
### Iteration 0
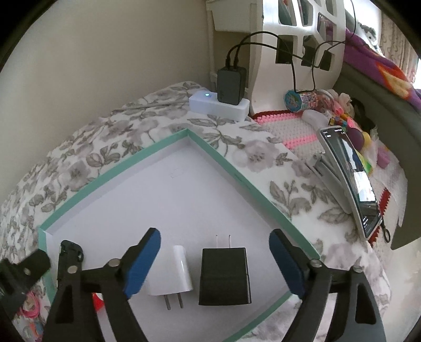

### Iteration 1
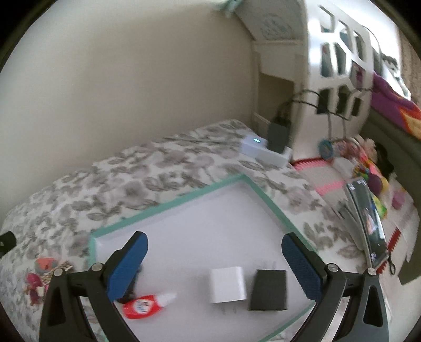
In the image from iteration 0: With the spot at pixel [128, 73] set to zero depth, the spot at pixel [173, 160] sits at -0.10 m.
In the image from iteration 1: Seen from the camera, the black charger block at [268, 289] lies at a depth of 0.15 m.
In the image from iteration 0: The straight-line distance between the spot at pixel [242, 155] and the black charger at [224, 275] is 0.17 m.
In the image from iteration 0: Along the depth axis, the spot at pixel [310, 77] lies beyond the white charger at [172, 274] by 0.19 m.
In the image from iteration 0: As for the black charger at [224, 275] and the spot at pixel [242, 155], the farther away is the spot at pixel [242, 155].
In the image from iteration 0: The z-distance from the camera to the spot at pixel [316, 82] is 0.33 m.
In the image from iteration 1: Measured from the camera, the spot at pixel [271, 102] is 0.46 m away.
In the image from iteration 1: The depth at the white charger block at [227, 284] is 0.16 m.
